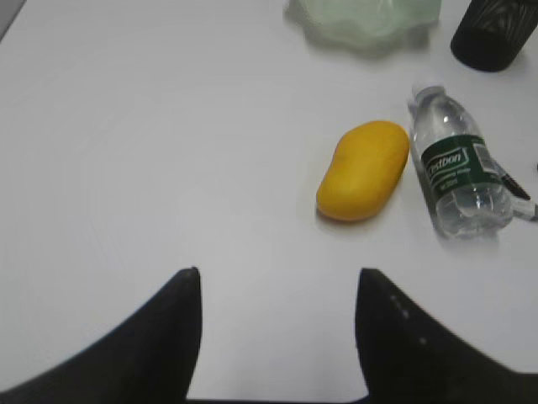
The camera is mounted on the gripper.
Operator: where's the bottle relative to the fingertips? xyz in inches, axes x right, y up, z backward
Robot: (6.6, 0.8, -8.9)
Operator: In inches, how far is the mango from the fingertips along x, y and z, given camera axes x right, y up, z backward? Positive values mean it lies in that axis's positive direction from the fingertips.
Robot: (3.3, 2.2, -9.6)
